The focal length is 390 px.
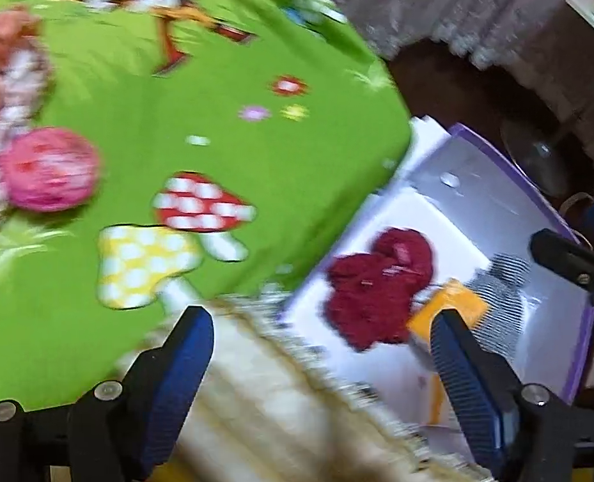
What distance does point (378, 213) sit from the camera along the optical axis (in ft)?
1.42

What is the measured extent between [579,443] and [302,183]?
256 mm

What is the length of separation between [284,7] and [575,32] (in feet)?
5.46

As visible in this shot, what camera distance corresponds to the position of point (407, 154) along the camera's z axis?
0.37 metres

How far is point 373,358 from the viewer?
14.06 inches

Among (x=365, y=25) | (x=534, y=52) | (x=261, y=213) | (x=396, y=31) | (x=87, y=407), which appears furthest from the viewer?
(x=534, y=52)

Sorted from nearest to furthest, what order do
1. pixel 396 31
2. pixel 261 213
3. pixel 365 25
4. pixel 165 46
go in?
1. pixel 261 213
2. pixel 165 46
3. pixel 365 25
4. pixel 396 31

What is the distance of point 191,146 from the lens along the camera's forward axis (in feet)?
0.91

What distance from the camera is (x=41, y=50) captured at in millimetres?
229

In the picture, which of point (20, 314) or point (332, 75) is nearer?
point (20, 314)

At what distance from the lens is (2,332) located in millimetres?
182

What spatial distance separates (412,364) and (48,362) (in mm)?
315

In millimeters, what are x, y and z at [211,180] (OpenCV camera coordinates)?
(-61, -42, 271)

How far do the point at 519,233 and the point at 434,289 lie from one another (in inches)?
4.97

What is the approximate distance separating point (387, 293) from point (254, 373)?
20.5cm

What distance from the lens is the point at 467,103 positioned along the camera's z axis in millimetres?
1490

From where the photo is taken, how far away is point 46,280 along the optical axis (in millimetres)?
205

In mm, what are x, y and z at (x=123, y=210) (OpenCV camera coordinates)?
(-114, -18, 241)

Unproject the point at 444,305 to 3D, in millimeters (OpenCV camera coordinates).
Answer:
(144, 66, 365)

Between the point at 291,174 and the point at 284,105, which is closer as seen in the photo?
the point at 291,174

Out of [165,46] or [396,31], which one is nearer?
[165,46]

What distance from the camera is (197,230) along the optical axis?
251 mm

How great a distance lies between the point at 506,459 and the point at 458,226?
0.43 meters
